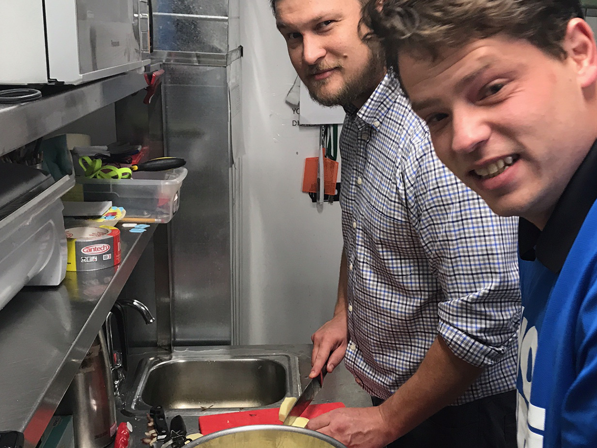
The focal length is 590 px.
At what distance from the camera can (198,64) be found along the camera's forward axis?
1963mm

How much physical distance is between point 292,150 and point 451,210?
156cm

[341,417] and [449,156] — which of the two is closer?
[449,156]

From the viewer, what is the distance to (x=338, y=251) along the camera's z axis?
106 inches

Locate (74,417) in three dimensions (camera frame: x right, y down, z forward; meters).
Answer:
(-0.53, 0.46, 1.43)

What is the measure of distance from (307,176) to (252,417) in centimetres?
121

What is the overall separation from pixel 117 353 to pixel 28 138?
1226 mm

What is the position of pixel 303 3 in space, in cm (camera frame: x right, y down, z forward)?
(1, -51, 137)

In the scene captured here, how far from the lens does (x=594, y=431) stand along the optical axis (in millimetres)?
543

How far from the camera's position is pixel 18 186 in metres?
0.99

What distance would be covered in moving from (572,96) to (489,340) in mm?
625

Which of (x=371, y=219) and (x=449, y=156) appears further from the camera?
(x=371, y=219)

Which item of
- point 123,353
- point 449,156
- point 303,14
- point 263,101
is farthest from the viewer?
point 263,101

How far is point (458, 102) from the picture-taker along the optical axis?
2.04 ft

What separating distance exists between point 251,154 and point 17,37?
5.83 feet

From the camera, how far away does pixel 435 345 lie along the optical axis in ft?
3.77

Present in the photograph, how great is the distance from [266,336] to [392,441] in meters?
1.55

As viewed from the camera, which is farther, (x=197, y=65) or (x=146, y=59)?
(x=197, y=65)

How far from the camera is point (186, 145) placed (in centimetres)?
203

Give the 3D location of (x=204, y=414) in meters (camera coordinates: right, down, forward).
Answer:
(-0.27, 0.54, 1.70)

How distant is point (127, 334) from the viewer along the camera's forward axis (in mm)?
2056

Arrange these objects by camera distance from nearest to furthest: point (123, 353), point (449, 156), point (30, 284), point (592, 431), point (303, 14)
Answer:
point (592, 431)
point (449, 156)
point (30, 284)
point (303, 14)
point (123, 353)

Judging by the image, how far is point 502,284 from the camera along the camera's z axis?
3.49 feet
